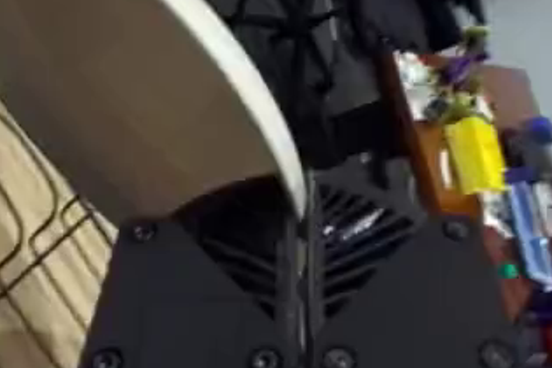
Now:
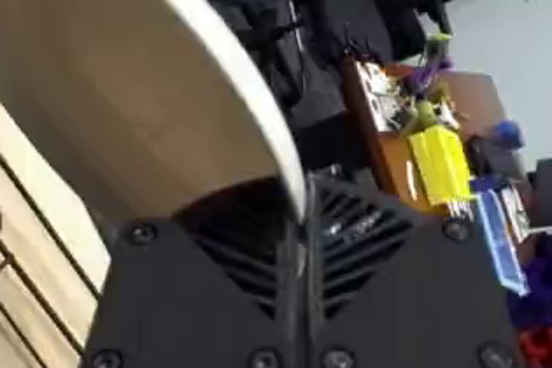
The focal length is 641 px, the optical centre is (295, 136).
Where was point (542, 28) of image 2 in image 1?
out of view
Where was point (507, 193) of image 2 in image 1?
[539, 187]
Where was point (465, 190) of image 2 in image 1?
[498, 181]
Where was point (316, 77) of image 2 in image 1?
[350, 66]
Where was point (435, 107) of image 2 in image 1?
[471, 98]
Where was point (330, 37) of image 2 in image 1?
[367, 26]
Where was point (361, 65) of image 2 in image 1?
[399, 54]
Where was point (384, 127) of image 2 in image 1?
[420, 115]
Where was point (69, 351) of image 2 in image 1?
hidden
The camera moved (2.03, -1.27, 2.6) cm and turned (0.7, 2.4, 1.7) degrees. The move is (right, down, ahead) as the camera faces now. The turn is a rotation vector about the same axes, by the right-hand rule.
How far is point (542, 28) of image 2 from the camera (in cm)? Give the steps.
In image 1: out of view, so can't triangulate
Depth ≈ 309.0 cm
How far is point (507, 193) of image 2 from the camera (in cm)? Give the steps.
In image 1: (539, 187)
Lens distortion: small
With the camera's turn undone = (539, 187) rotated by (-0.7, -2.4, -1.7) degrees = (510, 187)
Disparity in y = 187 − 193 = -6 px, too small to triangulate
Depth ≈ 210.7 cm
